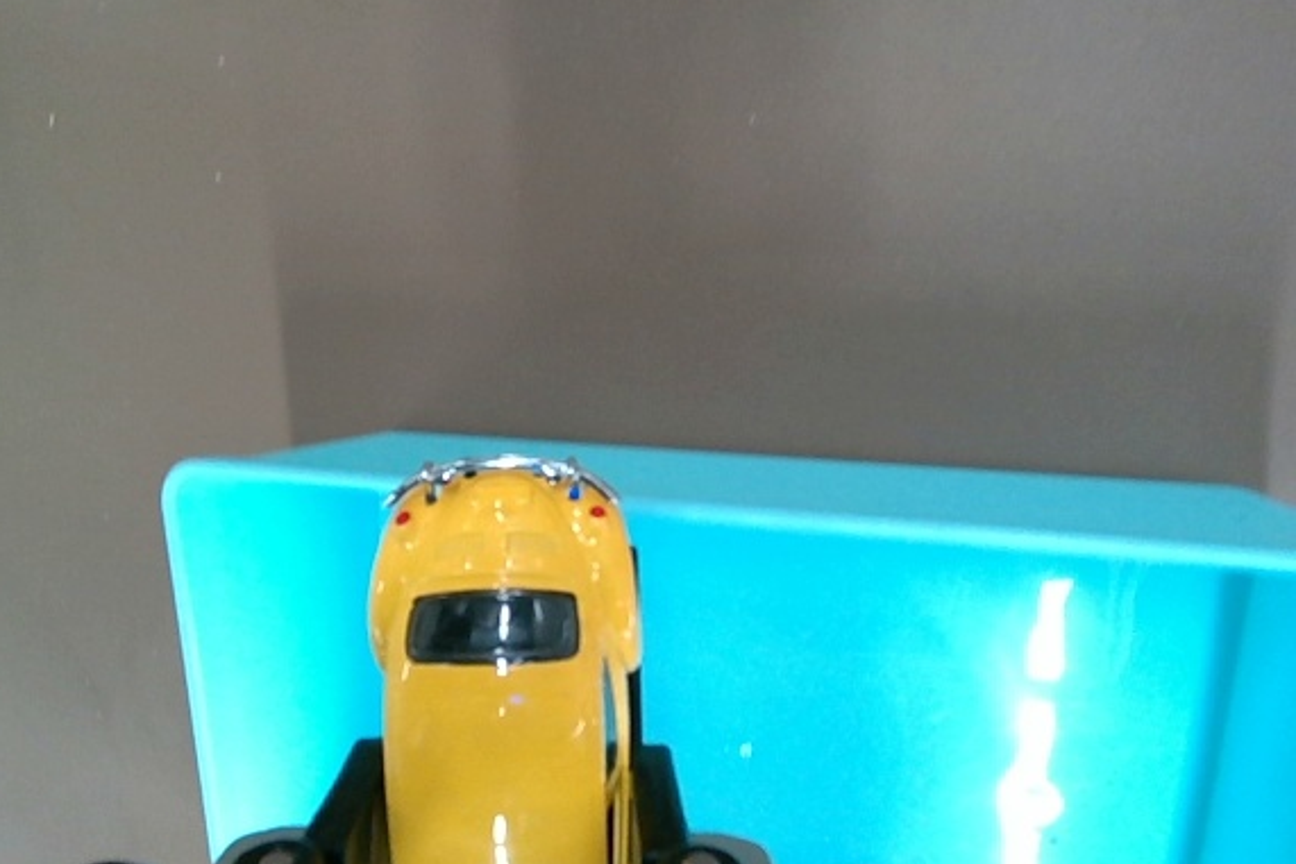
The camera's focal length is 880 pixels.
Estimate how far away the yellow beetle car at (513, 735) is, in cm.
14.7
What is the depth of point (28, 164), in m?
0.380
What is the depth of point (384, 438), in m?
0.324
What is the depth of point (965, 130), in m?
0.255
